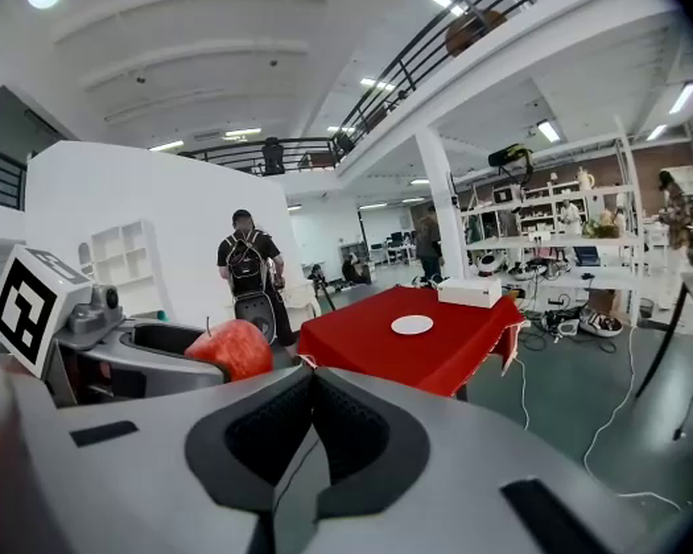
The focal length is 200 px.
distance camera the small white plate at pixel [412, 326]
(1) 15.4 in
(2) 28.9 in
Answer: (2)
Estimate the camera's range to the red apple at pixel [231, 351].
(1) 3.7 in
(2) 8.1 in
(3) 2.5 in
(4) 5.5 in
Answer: (4)
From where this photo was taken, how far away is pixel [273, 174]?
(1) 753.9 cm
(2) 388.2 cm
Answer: (2)
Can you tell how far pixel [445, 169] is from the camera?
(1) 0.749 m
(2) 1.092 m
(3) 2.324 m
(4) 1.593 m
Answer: (3)
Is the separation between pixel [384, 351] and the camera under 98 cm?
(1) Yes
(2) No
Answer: (1)
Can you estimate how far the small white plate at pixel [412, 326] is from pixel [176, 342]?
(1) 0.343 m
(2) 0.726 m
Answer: (2)
